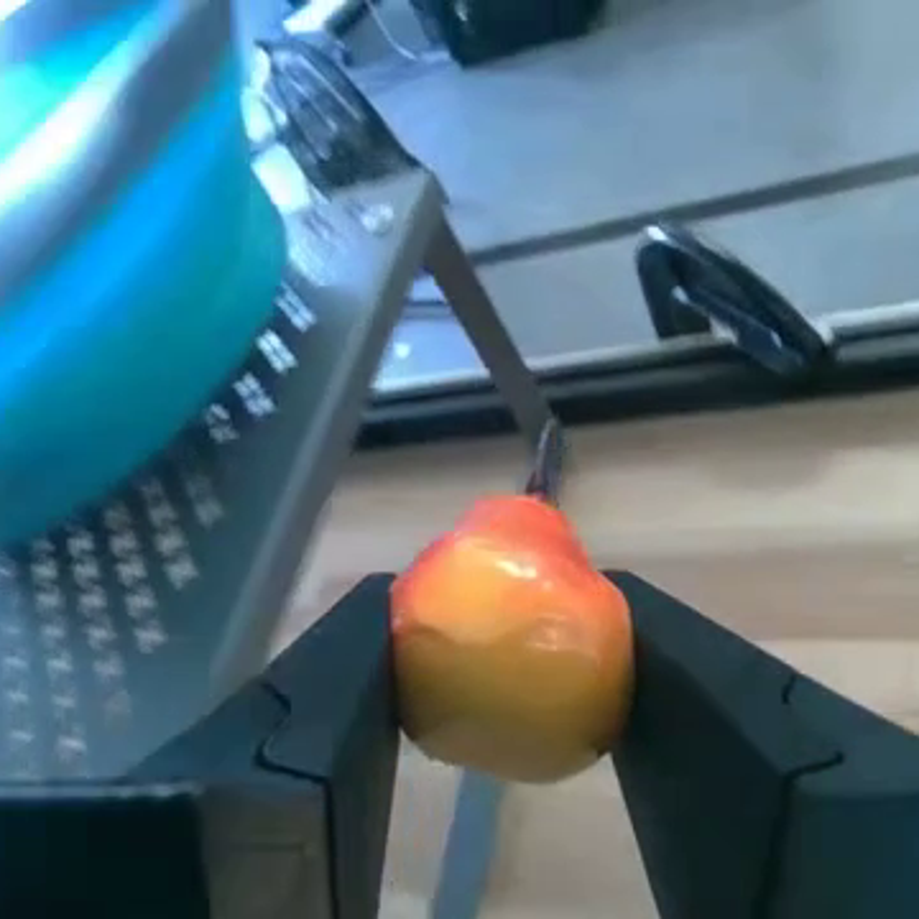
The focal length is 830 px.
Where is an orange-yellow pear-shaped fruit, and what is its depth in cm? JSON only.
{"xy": [511, 642], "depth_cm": 8.2}
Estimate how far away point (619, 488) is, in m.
0.311
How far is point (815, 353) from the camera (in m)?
0.295
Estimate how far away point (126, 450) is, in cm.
18.6
